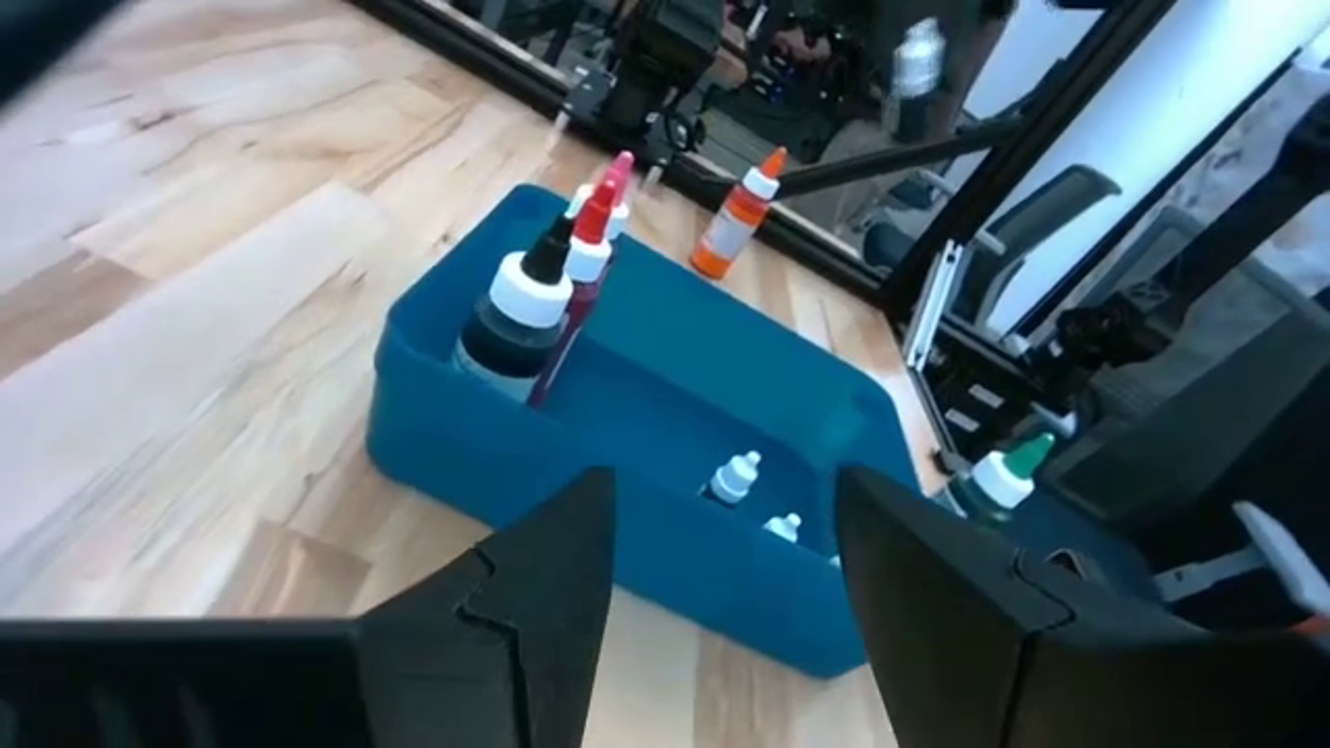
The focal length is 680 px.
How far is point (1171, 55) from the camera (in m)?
2.81
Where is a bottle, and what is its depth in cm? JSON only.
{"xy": [736, 221], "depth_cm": 56.7}
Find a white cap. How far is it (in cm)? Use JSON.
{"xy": [533, 302], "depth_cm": 23.8}
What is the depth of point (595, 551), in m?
0.09
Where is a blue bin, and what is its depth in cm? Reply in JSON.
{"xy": [695, 385], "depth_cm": 43.2}
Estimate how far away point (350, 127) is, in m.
0.46
